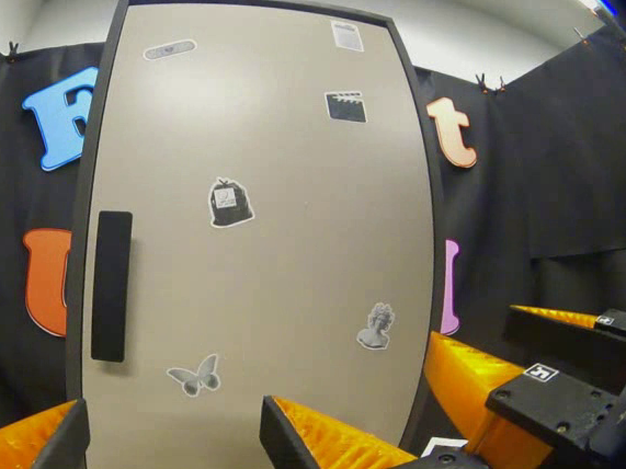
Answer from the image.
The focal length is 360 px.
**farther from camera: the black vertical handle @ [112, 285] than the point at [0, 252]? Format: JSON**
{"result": false}

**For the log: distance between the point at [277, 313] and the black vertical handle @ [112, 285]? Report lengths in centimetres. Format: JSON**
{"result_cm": 16.1}

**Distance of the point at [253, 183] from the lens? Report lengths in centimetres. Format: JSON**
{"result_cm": 34.7}

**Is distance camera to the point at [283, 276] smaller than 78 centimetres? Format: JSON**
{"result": true}

